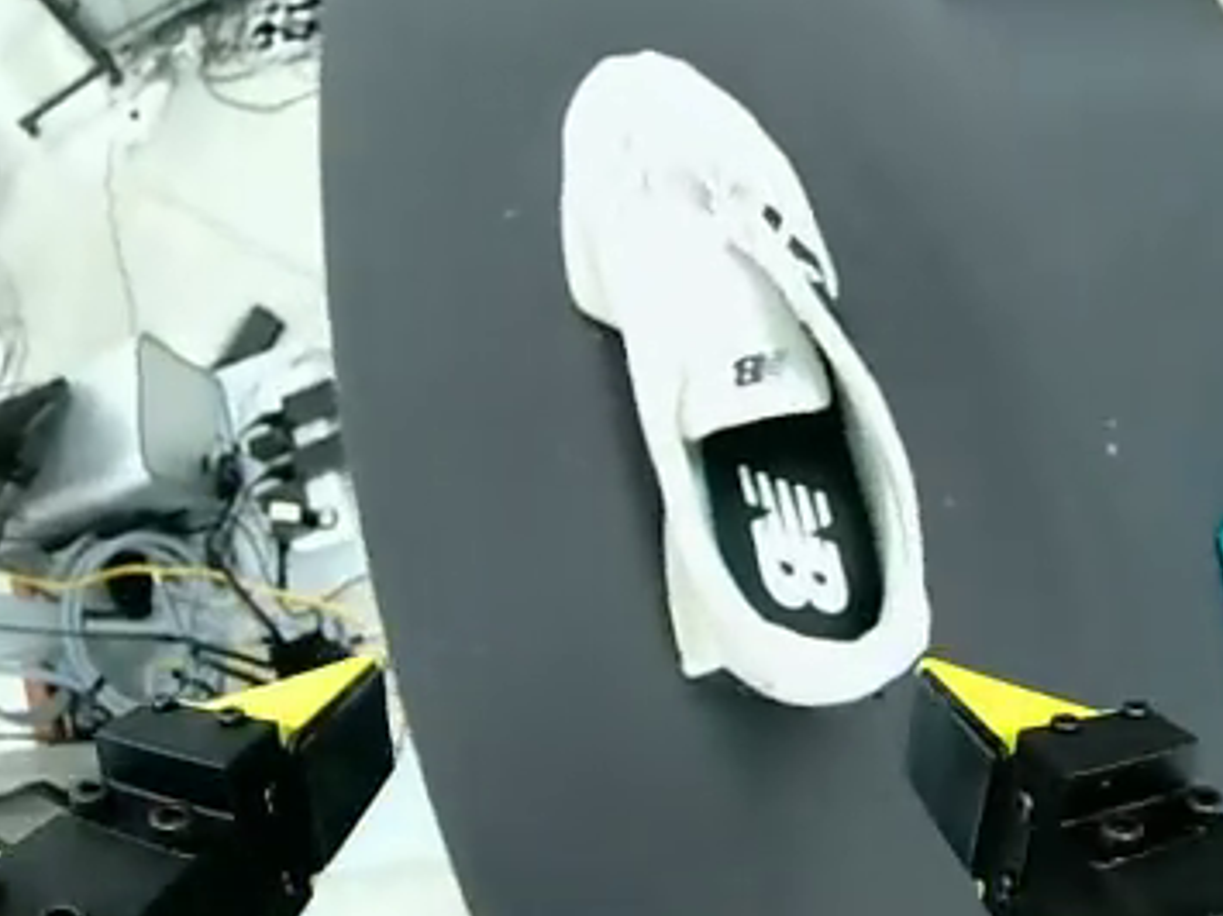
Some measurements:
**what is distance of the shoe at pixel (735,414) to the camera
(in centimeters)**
Depth: 22.9 centimeters.

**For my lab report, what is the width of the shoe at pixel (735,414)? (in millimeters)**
Around 73 millimeters across.

